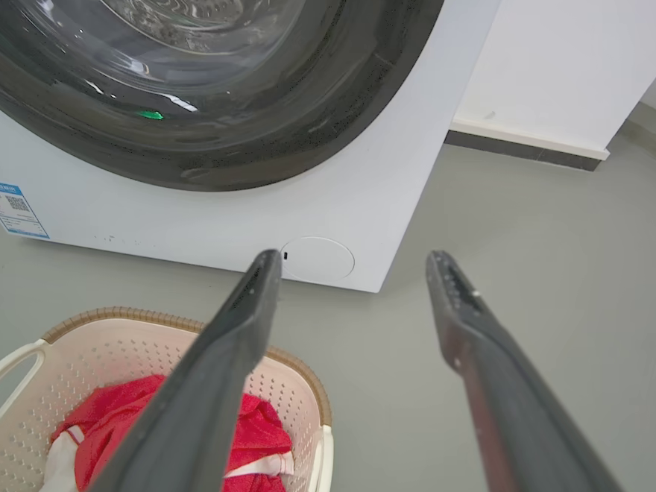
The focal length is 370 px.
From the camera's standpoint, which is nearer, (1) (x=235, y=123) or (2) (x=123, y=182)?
(1) (x=235, y=123)

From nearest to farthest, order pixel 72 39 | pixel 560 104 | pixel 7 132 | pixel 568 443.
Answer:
pixel 568 443
pixel 72 39
pixel 7 132
pixel 560 104

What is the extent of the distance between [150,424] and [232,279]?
586 mm

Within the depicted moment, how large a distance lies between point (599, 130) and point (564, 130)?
0.091 m

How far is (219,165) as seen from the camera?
1.312 feet

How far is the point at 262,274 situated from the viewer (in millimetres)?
99

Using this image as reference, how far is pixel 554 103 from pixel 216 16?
885 mm

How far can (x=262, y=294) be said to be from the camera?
0.306 ft

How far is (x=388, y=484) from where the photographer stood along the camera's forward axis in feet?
1.479

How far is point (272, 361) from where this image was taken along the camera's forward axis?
0.388 metres

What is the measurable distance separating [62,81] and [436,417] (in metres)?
0.599

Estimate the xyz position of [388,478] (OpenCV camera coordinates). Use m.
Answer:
(0.075, 0.290, 0.456)

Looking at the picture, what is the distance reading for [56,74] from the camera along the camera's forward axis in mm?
360

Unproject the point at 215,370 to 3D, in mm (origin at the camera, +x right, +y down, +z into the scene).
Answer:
(-22, 25, 75)

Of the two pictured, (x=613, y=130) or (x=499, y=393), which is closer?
(x=499, y=393)

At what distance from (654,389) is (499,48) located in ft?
2.503

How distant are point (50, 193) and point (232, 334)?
0.578m

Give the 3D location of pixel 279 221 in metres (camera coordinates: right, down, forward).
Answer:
(-0.069, -0.034, 0.519)

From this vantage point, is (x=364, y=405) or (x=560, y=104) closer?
(x=364, y=405)

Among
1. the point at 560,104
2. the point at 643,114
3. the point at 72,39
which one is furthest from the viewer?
the point at 643,114

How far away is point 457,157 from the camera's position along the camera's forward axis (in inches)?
40.23

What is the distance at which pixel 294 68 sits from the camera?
336 mm

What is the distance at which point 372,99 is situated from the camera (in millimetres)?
319
